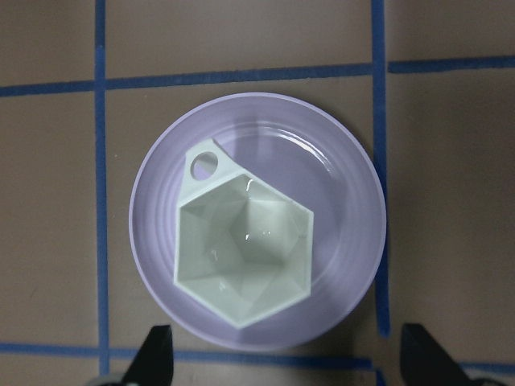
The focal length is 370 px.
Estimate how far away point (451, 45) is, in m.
0.290
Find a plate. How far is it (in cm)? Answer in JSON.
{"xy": [288, 142], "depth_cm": 29.9}
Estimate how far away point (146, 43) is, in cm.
32.4
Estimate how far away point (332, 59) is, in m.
0.302
